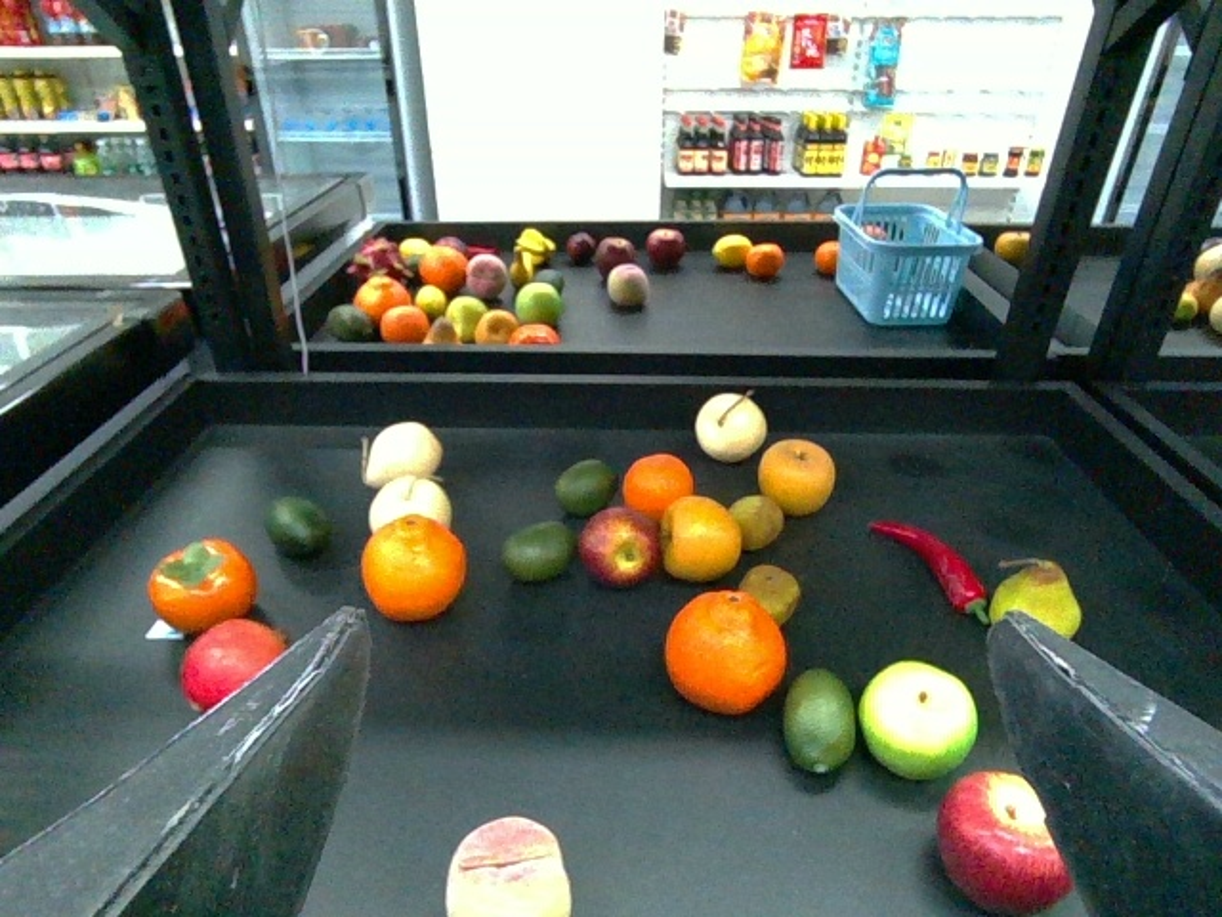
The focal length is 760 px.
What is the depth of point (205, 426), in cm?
104.2
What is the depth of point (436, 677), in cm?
66.1
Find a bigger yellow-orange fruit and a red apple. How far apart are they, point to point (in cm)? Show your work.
Bigger yellow-orange fruit: pixel (701, 541), depth: about 73.3 cm
Red apple: pixel (615, 547), depth: about 73.0 cm
Offset across the image: about 8.3 cm
Depth offset = 73.3 - 73.0 = 0.3 cm
Distance = sqrt(offset across the image^2 + depth offset^2) = sqrt(8.3^2 + 0.3^2) = 8.3 cm
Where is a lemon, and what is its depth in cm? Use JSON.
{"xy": [732, 251], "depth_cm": 168.2}
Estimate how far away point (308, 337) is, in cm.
134.5
